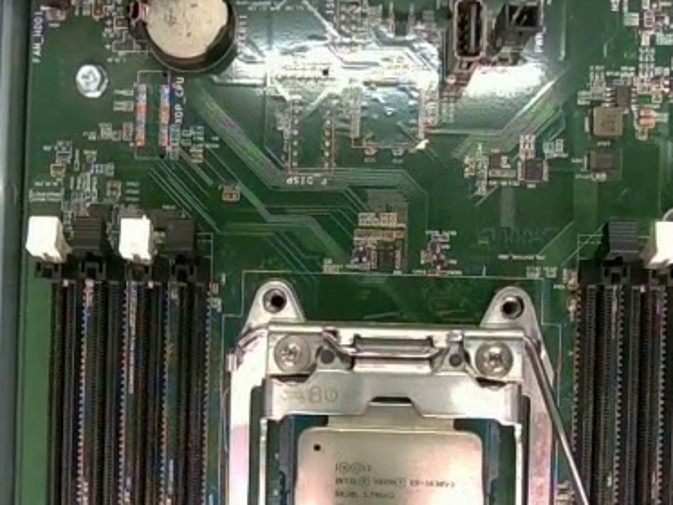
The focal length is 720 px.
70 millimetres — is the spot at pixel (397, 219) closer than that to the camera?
No.
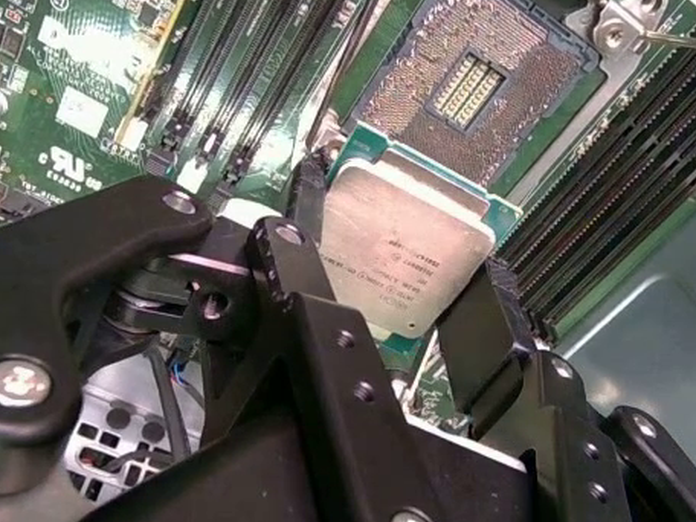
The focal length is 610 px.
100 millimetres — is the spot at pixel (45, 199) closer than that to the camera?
No.
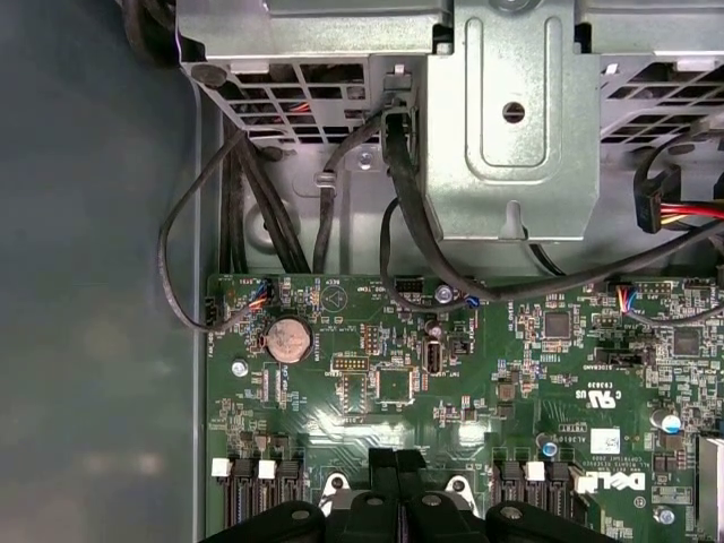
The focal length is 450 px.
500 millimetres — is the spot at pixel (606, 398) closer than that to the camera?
Yes.
